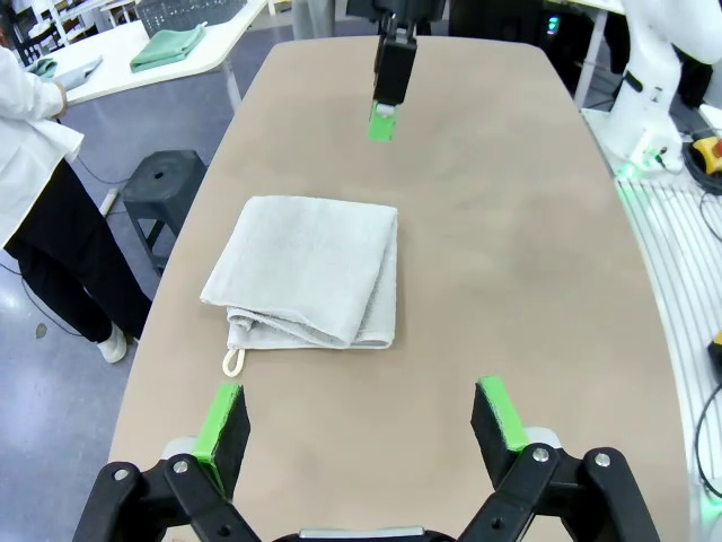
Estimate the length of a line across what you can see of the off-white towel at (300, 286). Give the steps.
Physical span ~ 19.7 cm
Opposite edges: (205, 286), (395, 286)
Span in the image = 395 - 205 = 190 px
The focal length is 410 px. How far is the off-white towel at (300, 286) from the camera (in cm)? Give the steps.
Depth = focal length * physical span / span in the image = 410 * 19.7 / 190 = 42.5 cm
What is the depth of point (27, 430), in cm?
120.8
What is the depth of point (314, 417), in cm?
36.2
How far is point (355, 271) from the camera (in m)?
0.428
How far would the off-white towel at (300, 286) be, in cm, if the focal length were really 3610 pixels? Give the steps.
Depth = focal length * physical span / span in the image = 3610 * 19.7 / 190 = 374.3 cm
